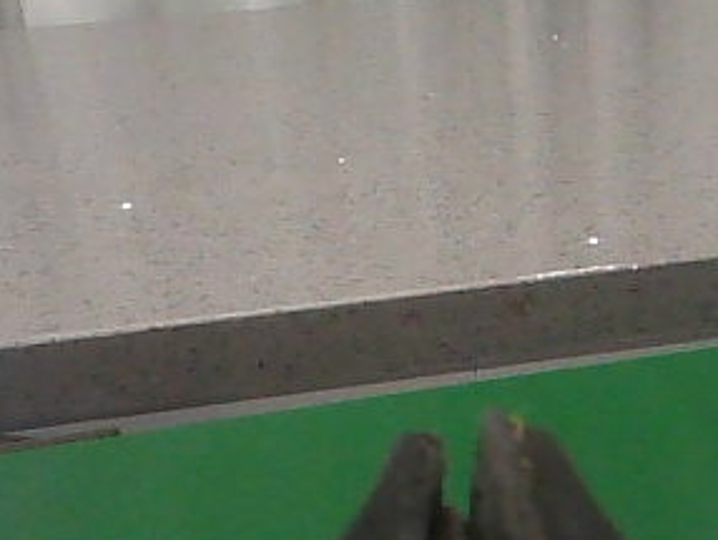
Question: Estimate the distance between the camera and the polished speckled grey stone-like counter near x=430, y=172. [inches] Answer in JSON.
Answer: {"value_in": 27.8}

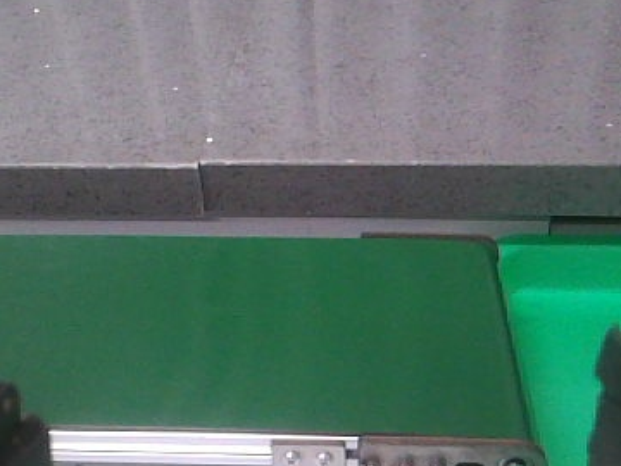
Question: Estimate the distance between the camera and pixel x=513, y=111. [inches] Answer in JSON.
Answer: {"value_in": 22.7}

